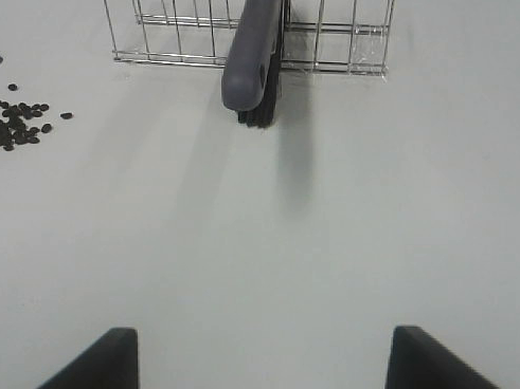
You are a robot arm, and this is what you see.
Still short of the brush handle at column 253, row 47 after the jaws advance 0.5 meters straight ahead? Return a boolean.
false
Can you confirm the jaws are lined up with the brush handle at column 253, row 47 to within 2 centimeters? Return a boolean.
false
